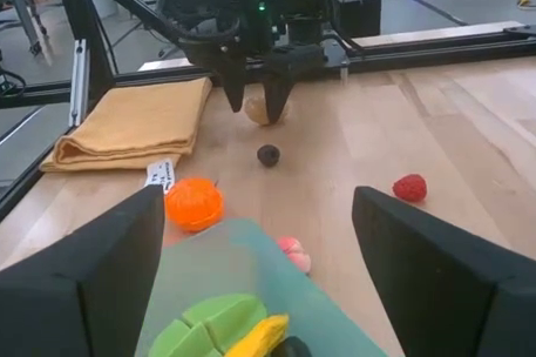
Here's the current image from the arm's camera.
Work out how much the end effector should move sideways and vertically to point at the tupperware located at x=229, y=251. I need it in cm.
1.0 cm left and 13.5 cm down

The tupperware located at x=229, y=251: how far in front of the fingers, along the direction the hand points (cm)?
15.9 cm

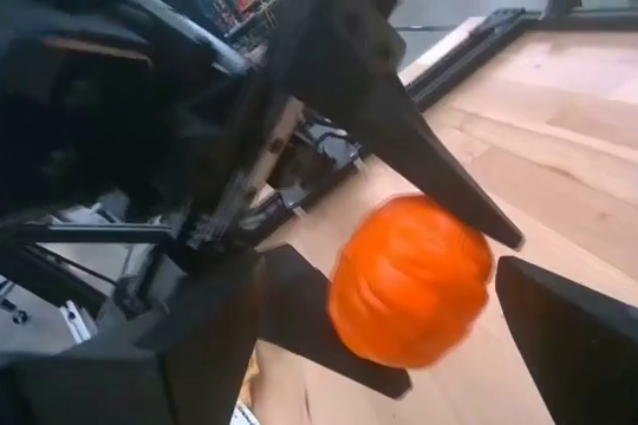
Work out how much the end effector should move sideways and vertically to point at the pumpkin located at x=407, y=283. I need it in cm.
0.4 cm right and 0.0 cm down

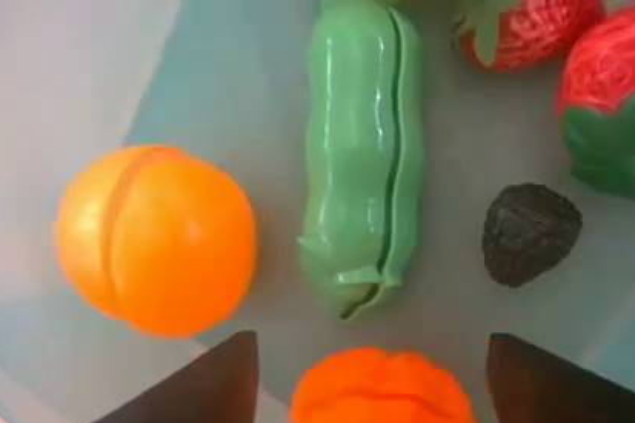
Work out how much the end effector should move sideways and vertically to point at the pea pod. I need it in cm.
0.4 cm left and 3.9 cm up

